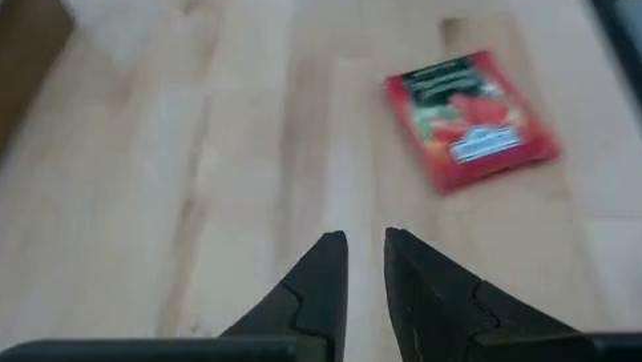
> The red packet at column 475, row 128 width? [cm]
I'd estimate 6.4 cm.
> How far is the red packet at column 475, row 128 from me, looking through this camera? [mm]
It's roughly 215 mm from the lens.
